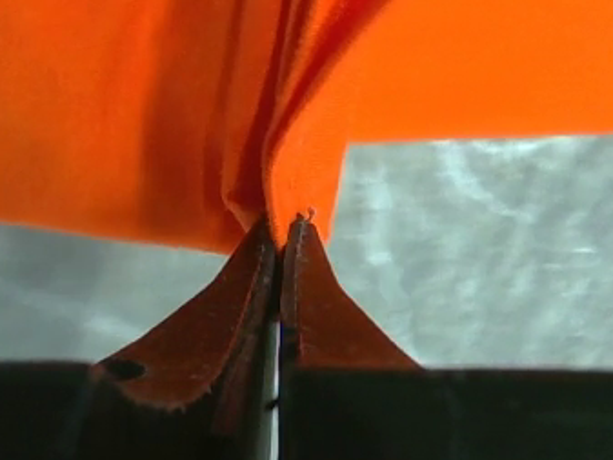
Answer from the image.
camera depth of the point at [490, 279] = 31 centimeters
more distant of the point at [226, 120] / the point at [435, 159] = the point at [435, 159]
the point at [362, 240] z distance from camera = 26 centimeters
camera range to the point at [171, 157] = 16 centimeters
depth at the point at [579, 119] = 28 centimeters
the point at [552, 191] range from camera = 30 centimeters
